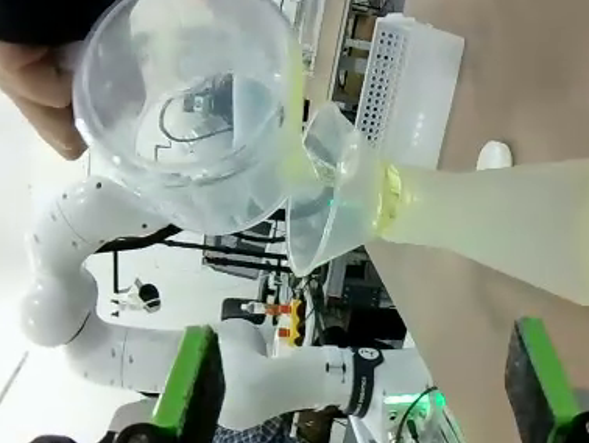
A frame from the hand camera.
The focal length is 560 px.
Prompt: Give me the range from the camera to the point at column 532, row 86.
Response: ~19.3 inches.

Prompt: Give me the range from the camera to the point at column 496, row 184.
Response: ~12.5 inches.

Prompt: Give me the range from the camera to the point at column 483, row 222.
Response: ~12.3 inches.

